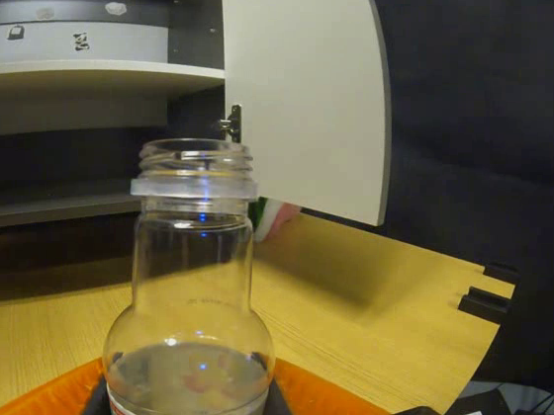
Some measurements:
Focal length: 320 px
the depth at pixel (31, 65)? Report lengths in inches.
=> Somewhere near 9.6 in.
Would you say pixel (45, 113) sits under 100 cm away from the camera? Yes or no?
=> Yes.
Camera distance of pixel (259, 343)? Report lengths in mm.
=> The depth is 99 mm.
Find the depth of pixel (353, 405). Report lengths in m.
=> Estimated at 0.095 m.
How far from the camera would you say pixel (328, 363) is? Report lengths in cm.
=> Maybe 26.3 cm.
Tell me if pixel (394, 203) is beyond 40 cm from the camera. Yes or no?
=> Yes.
